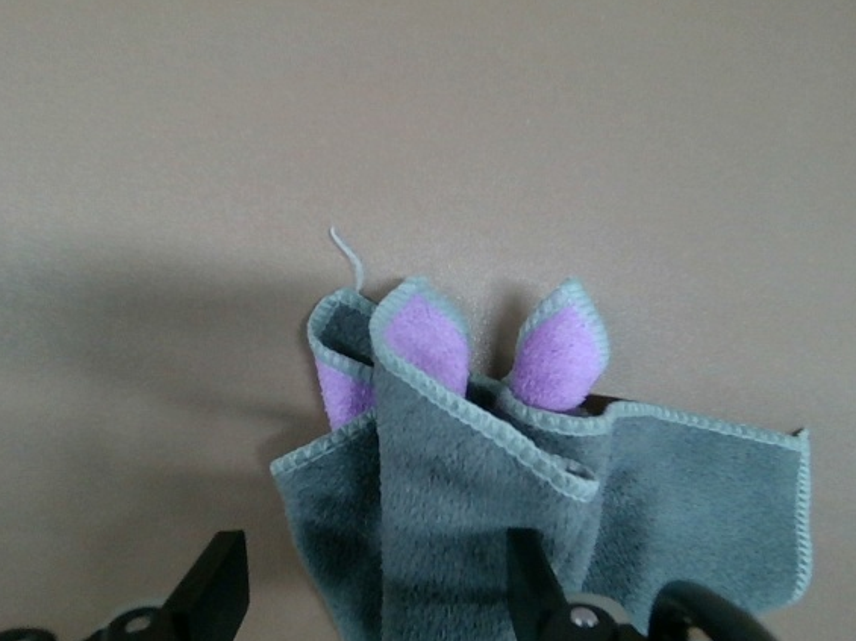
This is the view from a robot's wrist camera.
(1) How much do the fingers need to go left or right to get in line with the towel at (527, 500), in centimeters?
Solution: 4 cm right
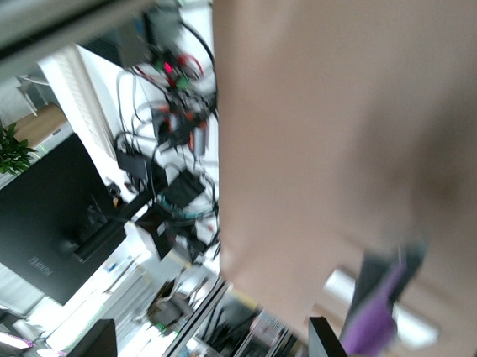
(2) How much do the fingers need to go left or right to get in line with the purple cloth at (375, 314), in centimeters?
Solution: 16 cm right
